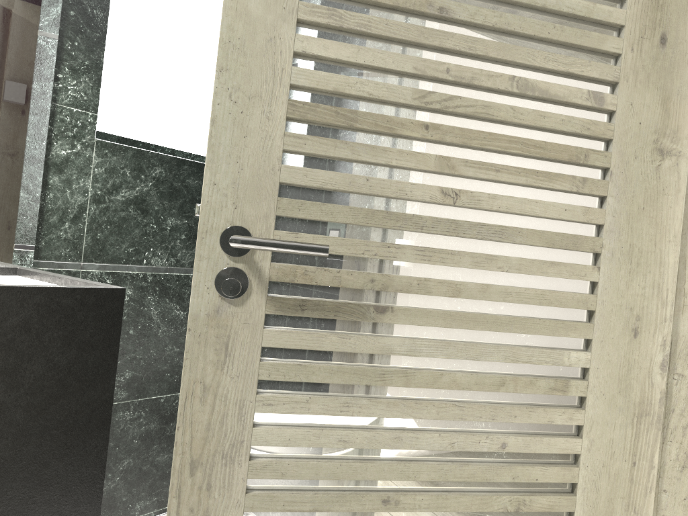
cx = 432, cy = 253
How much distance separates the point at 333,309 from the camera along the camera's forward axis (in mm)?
1196

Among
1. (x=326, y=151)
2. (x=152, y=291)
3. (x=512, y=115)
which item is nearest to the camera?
(x=326, y=151)

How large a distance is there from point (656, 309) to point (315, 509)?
34.5 inches

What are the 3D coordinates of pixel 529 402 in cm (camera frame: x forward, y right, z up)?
(133, 22, -34)

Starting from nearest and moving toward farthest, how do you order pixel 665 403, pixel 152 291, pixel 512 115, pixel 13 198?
1. pixel 512 115
2. pixel 665 403
3. pixel 13 198
4. pixel 152 291

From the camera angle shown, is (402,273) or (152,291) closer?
(402,273)

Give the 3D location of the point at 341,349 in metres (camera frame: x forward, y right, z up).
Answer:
(1.20, -0.19, -0.20)

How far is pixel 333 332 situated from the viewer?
1.21 metres

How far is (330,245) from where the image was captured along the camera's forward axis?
1.19 m

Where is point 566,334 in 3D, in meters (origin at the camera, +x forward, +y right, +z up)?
(1.32, 0.30, -0.18)

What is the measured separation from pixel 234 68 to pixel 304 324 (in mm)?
524

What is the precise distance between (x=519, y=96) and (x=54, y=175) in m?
1.72

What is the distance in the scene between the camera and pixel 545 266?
1.31 metres

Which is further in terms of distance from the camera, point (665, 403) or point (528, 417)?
point (665, 403)

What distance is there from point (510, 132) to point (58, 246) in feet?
5.70

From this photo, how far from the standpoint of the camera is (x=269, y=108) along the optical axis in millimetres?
1159

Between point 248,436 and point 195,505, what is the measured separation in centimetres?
16

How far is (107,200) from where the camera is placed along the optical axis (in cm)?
224

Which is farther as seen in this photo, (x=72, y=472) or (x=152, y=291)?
(x=152, y=291)

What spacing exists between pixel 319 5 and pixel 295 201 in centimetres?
40

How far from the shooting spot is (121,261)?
2.31 meters

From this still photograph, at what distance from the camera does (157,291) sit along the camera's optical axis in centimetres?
245

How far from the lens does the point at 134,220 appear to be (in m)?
2.34
